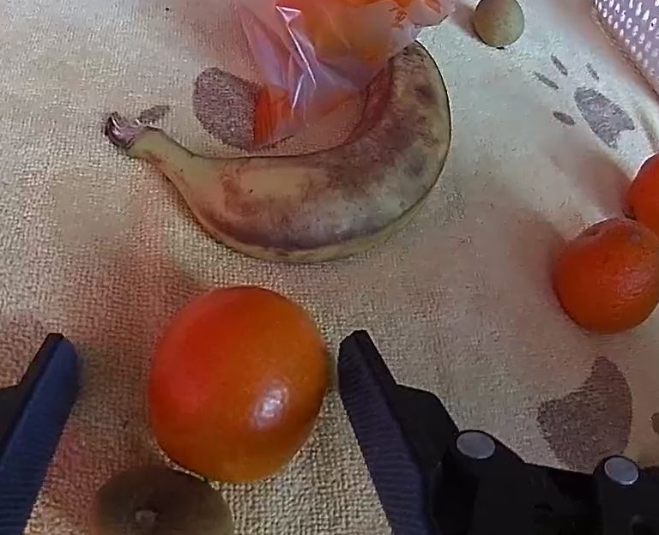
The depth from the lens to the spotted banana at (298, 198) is 13.6 cm.
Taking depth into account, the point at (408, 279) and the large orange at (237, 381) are 7.9 cm apart.
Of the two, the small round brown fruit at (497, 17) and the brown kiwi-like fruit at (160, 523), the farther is the small round brown fruit.
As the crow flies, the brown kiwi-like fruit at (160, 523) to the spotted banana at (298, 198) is 8.5 cm.
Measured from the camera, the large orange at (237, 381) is 9.5 cm away.
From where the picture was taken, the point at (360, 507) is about 12.1 cm away.
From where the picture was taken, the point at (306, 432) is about 10.6 cm away.
